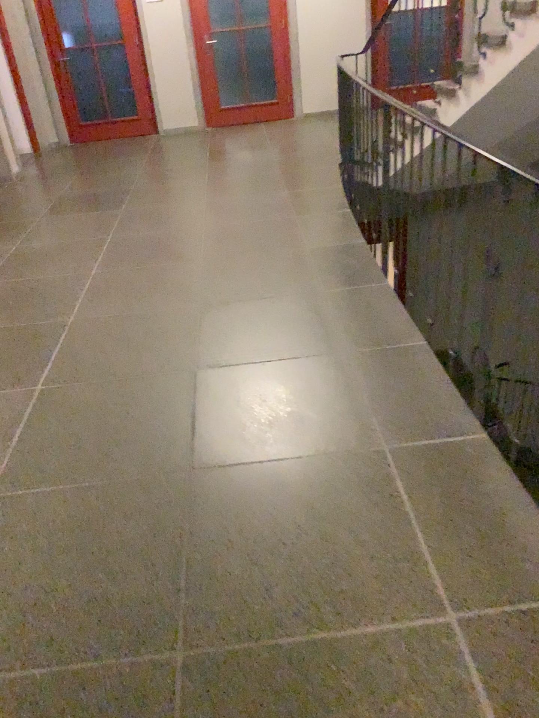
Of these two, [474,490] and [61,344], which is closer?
[474,490]

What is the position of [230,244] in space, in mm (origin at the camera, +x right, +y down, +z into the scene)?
(-257, -726, 4035)

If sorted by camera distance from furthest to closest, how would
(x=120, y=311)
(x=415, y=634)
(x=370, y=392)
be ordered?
(x=120, y=311)
(x=370, y=392)
(x=415, y=634)

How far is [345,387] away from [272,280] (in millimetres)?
1189

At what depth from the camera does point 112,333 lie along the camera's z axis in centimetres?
302

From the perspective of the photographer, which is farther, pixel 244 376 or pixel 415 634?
pixel 244 376

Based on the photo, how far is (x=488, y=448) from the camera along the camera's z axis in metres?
2.02

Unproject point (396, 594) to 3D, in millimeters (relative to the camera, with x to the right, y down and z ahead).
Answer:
(335, 640, 1568)

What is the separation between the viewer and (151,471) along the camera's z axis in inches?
82.1

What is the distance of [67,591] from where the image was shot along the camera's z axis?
1678 millimetres

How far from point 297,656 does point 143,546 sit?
0.59 m

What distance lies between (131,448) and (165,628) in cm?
79

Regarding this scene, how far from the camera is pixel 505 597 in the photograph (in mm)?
1532

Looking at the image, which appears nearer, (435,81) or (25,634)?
(25,634)

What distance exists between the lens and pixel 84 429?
2.34 metres

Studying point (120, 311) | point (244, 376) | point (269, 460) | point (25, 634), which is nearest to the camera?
point (25, 634)

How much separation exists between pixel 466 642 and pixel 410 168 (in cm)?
199

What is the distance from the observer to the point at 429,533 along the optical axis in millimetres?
1740

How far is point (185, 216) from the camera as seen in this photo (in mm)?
4672

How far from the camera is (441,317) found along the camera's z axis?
249 cm

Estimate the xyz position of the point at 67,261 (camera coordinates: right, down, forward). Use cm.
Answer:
(-137, -62, 406)

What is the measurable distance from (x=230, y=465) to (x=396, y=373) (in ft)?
2.73

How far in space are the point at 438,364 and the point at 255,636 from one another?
1403 millimetres
